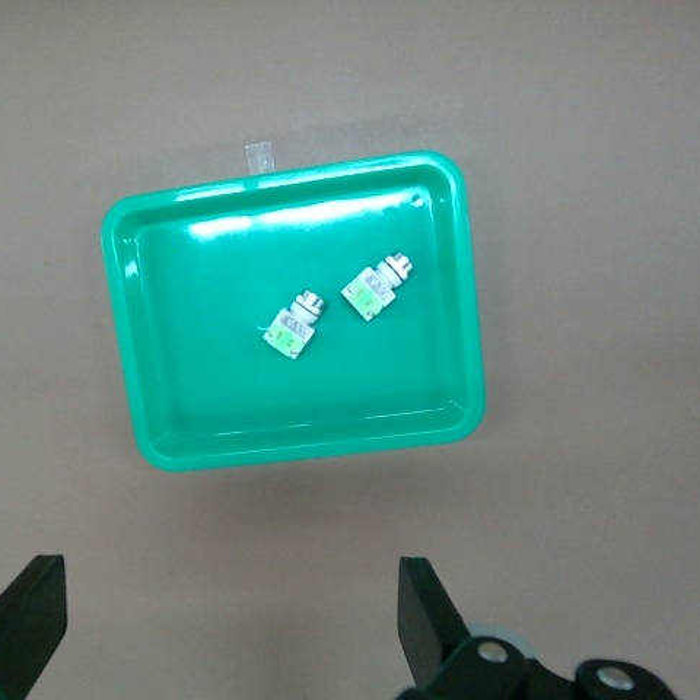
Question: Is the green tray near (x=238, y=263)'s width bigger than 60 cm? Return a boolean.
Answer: False

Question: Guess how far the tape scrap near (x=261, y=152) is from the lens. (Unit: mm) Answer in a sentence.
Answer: In this image, the depth of the tape scrap near (x=261, y=152) is roughly 523 mm.

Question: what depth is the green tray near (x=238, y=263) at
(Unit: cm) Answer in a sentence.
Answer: The distance between the lens and the green tray near (x=238, y=263) is 54 cm.

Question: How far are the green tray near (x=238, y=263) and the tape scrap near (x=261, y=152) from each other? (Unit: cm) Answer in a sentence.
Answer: As the crow flies, the green tray near (x=238, y=263) to the tape scrap near (x=261, y=152) is 10 cm.

